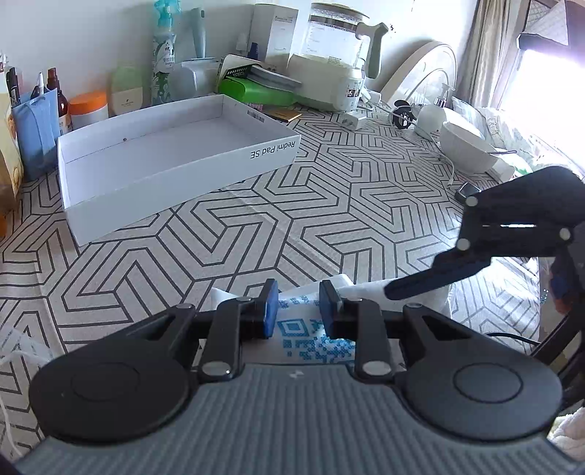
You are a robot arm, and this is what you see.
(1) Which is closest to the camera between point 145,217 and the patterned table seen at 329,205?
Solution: Point 145,217.
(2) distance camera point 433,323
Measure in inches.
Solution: Looks like 3.3 inches.
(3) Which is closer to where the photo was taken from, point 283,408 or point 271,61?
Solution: Point 283,408 is in front.
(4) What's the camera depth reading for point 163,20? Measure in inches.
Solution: I'd estimate 12.5 inches.
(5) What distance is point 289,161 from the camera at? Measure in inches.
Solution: Roughly 13.0 inches.
